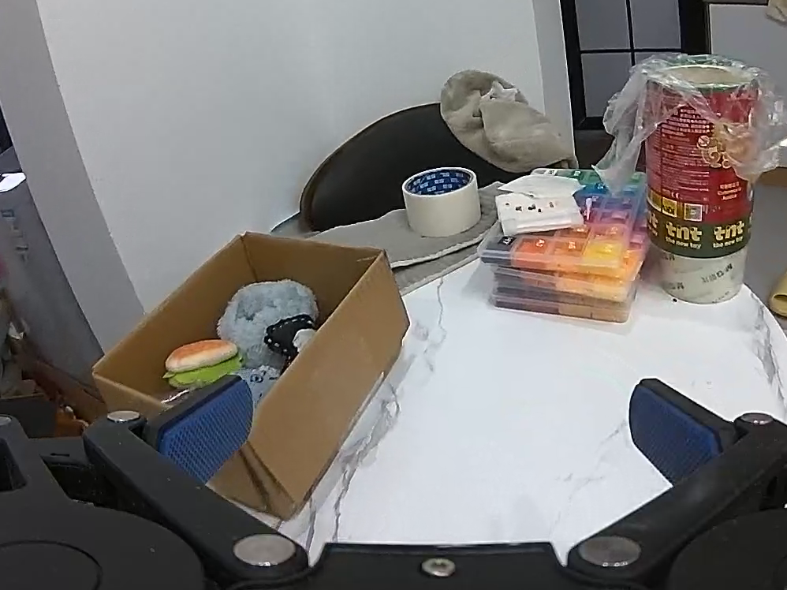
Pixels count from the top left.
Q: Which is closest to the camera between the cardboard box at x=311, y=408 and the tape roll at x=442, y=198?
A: cardboard box
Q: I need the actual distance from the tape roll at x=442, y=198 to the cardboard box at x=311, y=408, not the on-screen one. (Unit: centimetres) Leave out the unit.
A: 32.5
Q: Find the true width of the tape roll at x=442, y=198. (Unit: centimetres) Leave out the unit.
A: 8.4
